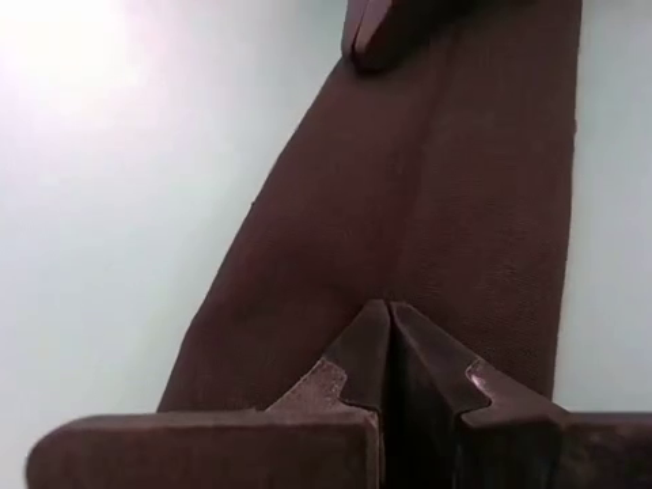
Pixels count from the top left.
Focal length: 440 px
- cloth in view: 1
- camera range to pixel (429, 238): 120 millimetres
